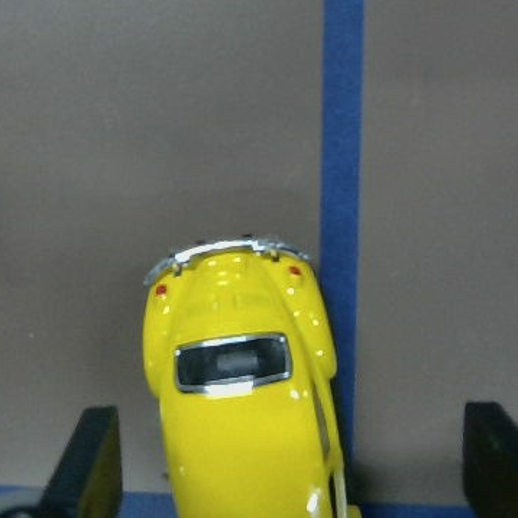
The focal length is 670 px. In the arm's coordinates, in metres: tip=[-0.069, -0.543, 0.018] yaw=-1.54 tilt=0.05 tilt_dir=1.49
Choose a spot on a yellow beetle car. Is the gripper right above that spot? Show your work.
Yellow beetle car: at (238, 337)
Where the gripper would land: (288, 428)
Offset right in the image ≈ -0.011 m
Offset up in the image ≈ 0.023 m
Image right, in the arm's axes = (cos(yaw), sin(yaw)) = (cos(-1.54), sin(-1.54)) = (0.031, -1.000)
Image up, in the arm's axes = (-sin(yaw), cos(yaw)) = (1.000, 0.031)
Move = offset right · image right + offset up · image up = -0.011 · (0.031, -1.000) + 0.023 · (1.000, 0.031) = (0.023, 0.012) m
Goal = tip + move = (-0.069, -0.543) + (0.023, 0.012) = (-0.046, -0.531) m
Length of the move = √(0.023² + 0.012²) = 0.026 m
Lined up (within 0.02 m)? 0.026 ≥ 0.02, so no
